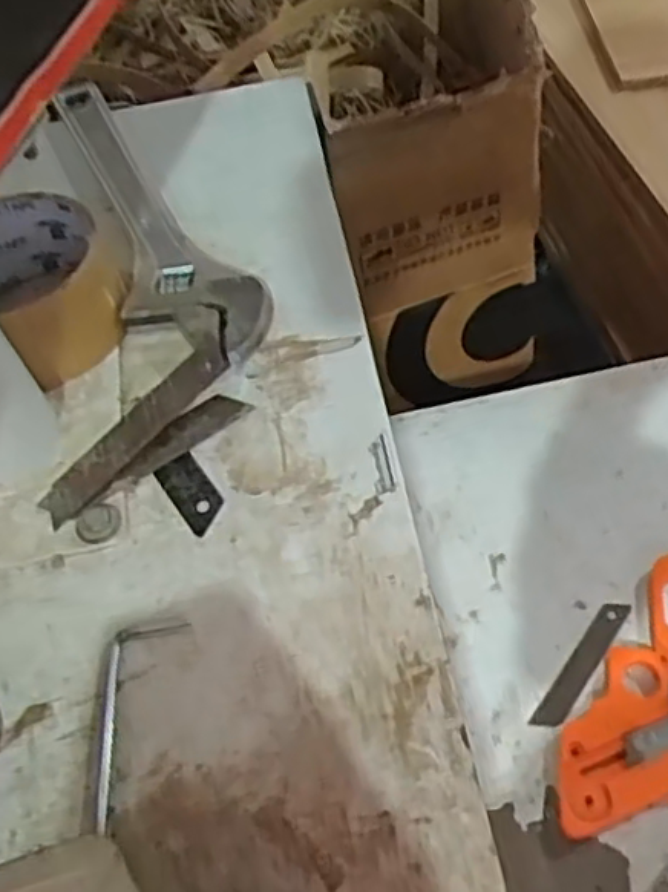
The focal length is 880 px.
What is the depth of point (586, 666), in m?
0.569
